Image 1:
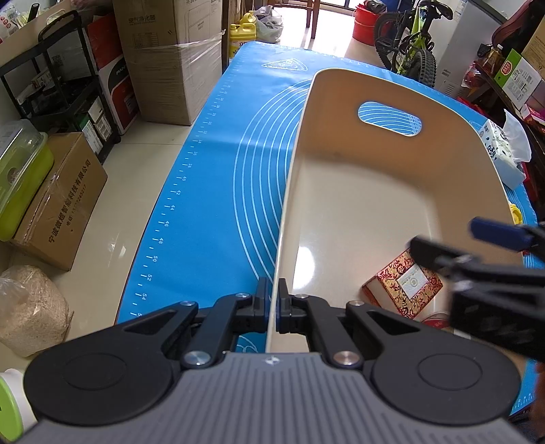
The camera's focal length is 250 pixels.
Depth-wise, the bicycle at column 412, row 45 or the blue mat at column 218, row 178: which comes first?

The blue mat.

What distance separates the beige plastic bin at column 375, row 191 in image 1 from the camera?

29.3 centimeters.

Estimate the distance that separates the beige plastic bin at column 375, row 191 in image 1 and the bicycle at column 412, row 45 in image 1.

88.4 centimeters.

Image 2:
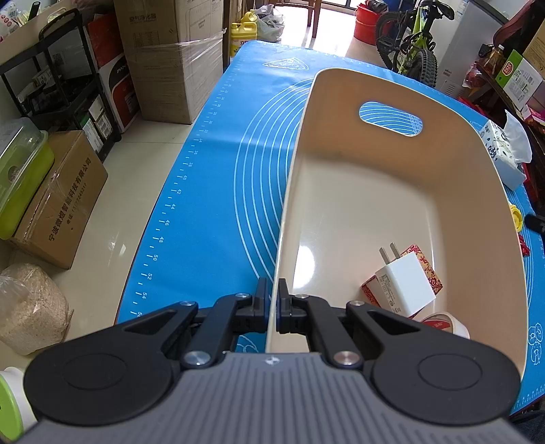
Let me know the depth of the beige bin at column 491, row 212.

18.4 centimeters.

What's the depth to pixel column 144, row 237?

23.9 centimeters.

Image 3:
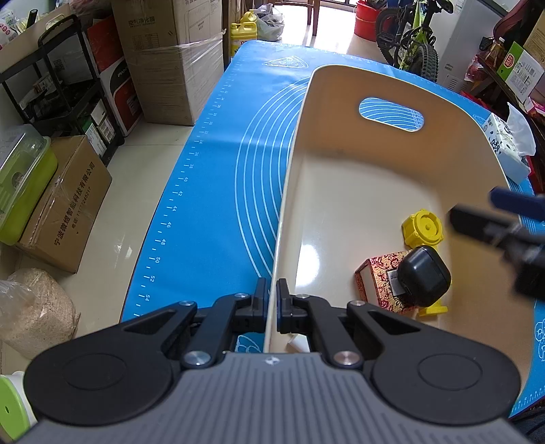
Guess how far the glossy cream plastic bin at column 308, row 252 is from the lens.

24.4 centimeters.

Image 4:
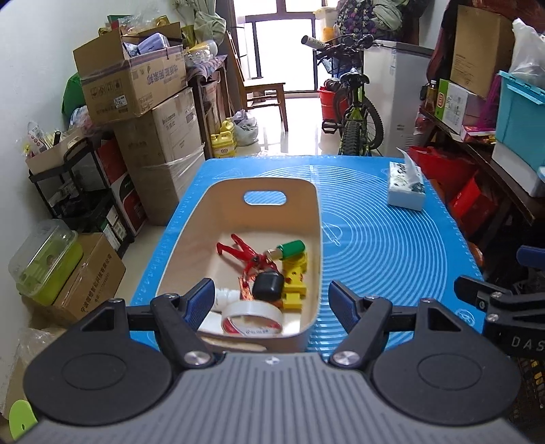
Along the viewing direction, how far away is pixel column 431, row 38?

135.5 centimeters.

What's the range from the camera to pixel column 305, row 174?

68.8 centimeters.

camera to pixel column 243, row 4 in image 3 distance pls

116.4 centimeters.

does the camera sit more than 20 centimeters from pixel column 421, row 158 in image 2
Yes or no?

Yes.

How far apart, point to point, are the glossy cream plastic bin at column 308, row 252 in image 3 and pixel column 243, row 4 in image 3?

169.0 centimeters.

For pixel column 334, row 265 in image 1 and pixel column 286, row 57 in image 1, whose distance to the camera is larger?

Pixel column 286, row 57 in image 1.

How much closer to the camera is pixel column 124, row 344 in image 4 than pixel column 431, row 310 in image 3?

14.2 centimeters.

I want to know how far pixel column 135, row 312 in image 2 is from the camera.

20.3 centimeters.

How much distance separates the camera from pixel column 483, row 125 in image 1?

44.4 centimeters.

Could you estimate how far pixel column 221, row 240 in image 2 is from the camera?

24.7 centimeters.

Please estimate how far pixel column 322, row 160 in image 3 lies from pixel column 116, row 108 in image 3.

91.2 centimeters.

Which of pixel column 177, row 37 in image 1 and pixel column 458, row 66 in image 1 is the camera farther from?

Pixel column 458, row 66 in image 1.

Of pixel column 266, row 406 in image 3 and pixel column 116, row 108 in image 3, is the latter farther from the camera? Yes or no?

Yes.

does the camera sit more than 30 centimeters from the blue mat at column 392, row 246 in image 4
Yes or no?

Yes.

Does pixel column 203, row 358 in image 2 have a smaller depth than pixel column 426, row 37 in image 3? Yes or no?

Yes.

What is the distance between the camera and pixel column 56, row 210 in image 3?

53.4 centimeters.

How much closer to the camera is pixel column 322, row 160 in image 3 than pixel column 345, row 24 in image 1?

155.3 centimeters.

